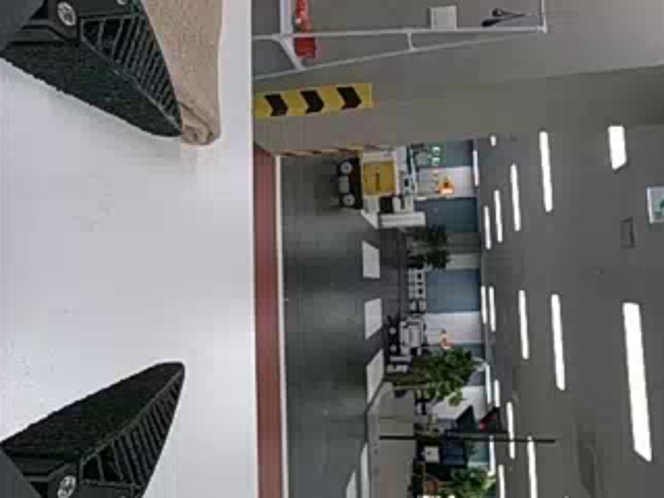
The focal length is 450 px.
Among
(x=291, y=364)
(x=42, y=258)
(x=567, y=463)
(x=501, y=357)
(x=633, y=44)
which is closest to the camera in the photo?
(x=42, y=258)

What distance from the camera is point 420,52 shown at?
7.000ft

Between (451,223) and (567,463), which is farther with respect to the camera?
(451,223)

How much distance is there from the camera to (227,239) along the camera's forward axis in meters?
0.576

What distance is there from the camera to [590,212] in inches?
179.07

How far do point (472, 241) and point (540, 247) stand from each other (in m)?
3.090

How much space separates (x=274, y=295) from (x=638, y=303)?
2.956m

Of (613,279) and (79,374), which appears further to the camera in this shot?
(613,279)

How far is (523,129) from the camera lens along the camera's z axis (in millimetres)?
2662

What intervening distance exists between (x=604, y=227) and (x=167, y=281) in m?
4.676

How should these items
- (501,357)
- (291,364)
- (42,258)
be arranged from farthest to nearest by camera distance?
(501,357) > (291,364) > (42,258)

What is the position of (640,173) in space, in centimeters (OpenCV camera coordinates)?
(243.0, -59.9, 337.3)

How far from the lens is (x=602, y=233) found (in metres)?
4.231

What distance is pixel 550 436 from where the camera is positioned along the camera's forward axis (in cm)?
652.0

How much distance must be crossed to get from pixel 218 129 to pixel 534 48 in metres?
2.052

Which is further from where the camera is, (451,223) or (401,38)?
(451,223)

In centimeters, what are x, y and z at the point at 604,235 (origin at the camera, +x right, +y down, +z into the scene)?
(265.3, -13.2, 419.2)

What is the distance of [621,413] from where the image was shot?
3995mm

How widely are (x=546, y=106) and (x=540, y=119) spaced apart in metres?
0.181

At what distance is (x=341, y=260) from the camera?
537.6cm

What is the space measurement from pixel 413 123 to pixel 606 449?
13.285ft

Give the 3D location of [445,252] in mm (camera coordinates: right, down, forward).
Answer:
(2576, 69, 10095)

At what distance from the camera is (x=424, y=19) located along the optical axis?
2.156 m
